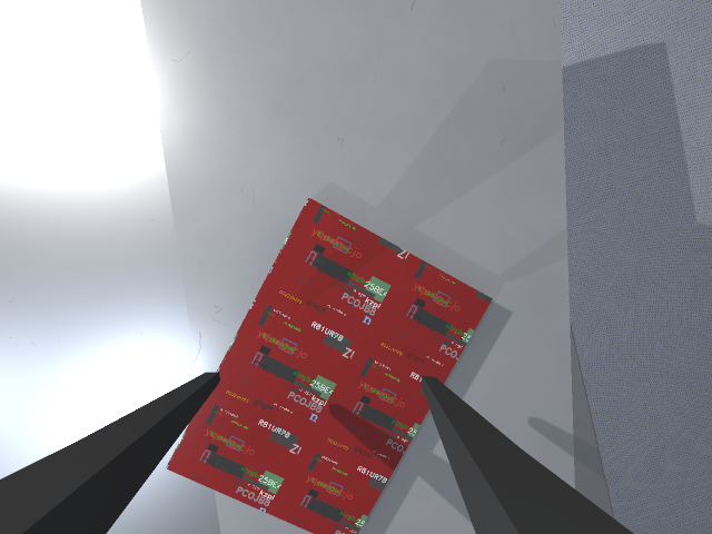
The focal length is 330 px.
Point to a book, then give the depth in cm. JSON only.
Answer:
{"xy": [328, 375], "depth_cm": 19.4}

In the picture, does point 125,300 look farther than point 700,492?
No

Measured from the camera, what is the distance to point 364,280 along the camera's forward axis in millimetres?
190

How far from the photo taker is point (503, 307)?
0.211 meters

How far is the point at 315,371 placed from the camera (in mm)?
193

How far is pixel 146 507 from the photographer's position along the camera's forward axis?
0.210 meters

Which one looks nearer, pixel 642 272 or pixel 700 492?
pixel 642 272

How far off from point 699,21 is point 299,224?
1724mm

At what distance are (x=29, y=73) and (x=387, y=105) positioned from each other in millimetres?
200

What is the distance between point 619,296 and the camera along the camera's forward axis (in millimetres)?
1199

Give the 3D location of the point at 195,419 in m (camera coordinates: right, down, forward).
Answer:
(-0.093, 0.089, 0.192)

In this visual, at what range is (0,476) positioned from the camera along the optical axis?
202mm

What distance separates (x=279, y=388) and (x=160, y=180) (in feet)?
0.458

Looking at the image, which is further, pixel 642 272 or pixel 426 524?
pixel 642 272

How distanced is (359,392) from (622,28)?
1549 mm

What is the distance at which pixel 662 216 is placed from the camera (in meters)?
1.180

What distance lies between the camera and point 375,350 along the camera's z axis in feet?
0.637

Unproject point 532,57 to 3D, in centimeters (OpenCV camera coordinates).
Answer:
(10.6, -12.6, 19.7)
